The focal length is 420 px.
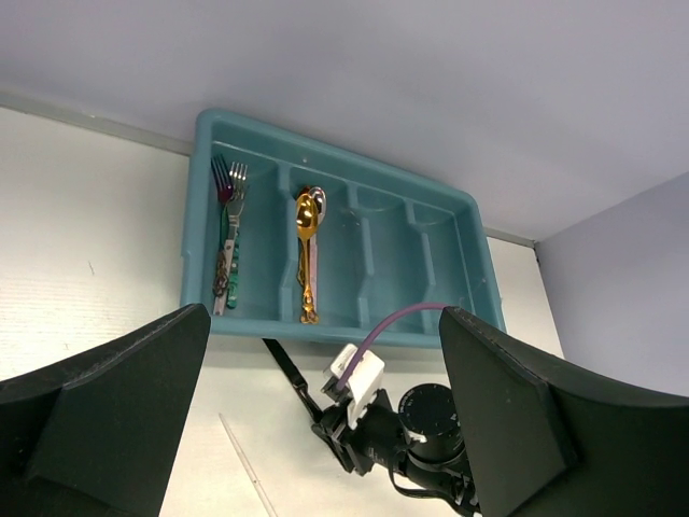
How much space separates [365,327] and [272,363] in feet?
0.442

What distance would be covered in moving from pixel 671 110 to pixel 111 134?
82.8cm

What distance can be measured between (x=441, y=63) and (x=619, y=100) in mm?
300

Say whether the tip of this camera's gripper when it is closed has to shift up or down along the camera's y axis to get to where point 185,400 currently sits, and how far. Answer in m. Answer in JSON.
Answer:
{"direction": "down", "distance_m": 0.025}

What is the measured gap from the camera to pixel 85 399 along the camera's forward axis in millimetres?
78

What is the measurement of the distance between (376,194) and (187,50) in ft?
1.177

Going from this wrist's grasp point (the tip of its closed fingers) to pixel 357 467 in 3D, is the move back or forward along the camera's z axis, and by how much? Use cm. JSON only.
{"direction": "forward", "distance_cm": 31.4}

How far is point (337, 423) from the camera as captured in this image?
436 millimetres

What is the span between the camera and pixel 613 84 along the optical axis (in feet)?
1.929

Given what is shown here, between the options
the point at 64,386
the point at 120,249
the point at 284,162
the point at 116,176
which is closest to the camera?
the point at 64,386

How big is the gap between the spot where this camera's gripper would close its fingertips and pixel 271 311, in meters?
0.411

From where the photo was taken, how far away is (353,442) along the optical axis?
1.432 ft

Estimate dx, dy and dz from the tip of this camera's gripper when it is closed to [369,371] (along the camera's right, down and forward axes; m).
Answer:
(0.035, 0.090, 0.276)

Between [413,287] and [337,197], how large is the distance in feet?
0.625

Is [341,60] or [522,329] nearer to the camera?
[341,60]

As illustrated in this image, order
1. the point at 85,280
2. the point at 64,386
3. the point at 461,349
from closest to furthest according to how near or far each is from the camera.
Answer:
1. the point at 64,386
2. the point at 461,349
3. the point at 85,280

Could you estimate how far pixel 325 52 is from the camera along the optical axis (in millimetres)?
504

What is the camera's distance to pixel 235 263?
22.20 inches

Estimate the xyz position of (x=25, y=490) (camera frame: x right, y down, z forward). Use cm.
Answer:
(-5.1, 3.6, 6.7)

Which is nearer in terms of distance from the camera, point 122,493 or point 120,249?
point 122,493

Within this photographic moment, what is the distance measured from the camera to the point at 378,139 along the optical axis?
2.153 ft

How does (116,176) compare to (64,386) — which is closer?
(64,386)

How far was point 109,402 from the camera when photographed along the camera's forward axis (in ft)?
0.283

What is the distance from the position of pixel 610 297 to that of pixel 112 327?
940 millimetres

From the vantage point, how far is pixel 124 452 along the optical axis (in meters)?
0.093

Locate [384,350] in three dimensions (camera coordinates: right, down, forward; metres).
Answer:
(0.070, 0.134, 0.661)

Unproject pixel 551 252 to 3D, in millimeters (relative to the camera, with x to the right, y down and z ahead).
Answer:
(519, -31, 1028)
